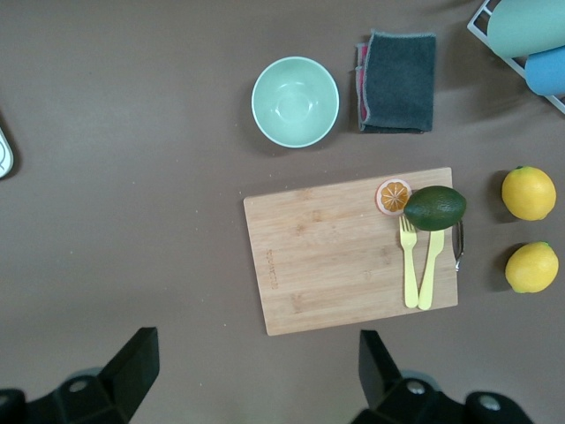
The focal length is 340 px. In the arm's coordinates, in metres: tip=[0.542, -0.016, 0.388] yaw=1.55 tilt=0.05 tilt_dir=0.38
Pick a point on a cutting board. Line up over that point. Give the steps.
Cutting board: pixel (348, 251)
Going straight down, the gripper lands at: (270, 211)
Error right in the image ≈ 0.124 m
Error up in the image ≈ -0.065 m
Image right, in the arm's axes = (cos(yaw), sin(yaw)) = (cos(1.55), sin(1.55)) = (0.021, 1.000)
Image up, in the arm's axes = (-sin(yaw), cos(yaw)) = (-1.000, 0.021)
Move = error right × image right + error up × image up = 0.124 × (0.021, 1.000) + (-0.065) × (-1.000, 0.021) = (0.068, 0.123) m
Target = tip + move = (0.542, -0.016) + (0.068, 0.123) = (0.610, 0.107) m
Distance to move = √(0.068² + 0.123²) = 0.141 m
Lined up already (within 0.02 m)? 0.141 ≥ 0.02, so no
